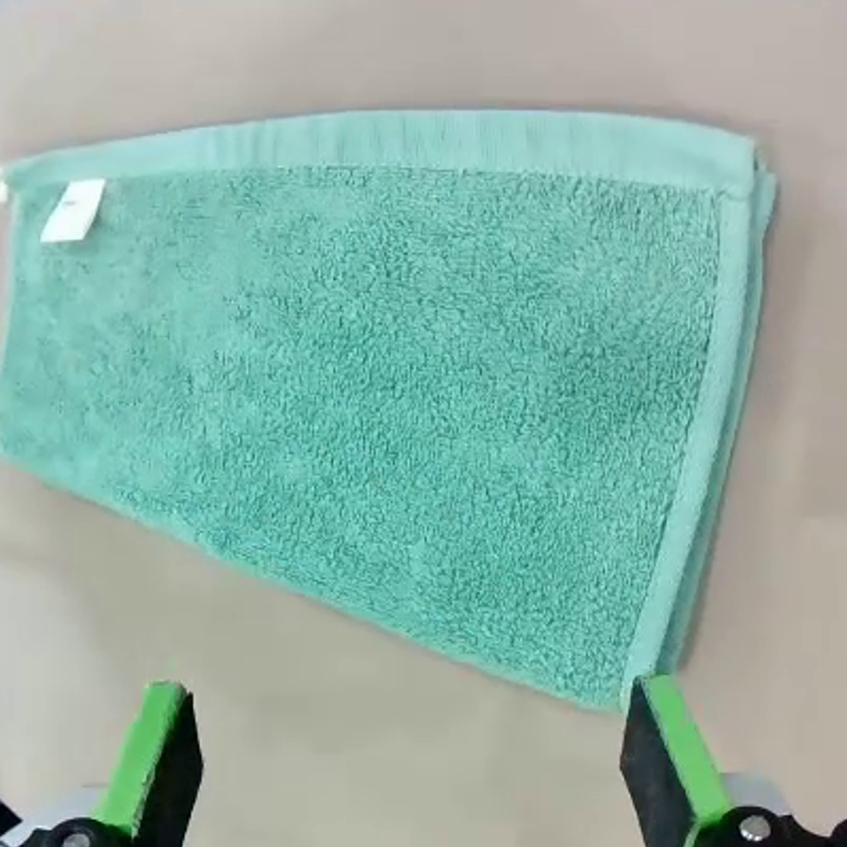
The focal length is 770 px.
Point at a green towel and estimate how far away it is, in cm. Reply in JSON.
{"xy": [410, 361], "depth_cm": 24.1}
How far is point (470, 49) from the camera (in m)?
0.21
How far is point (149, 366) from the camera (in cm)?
31.4
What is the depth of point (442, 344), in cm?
23.4
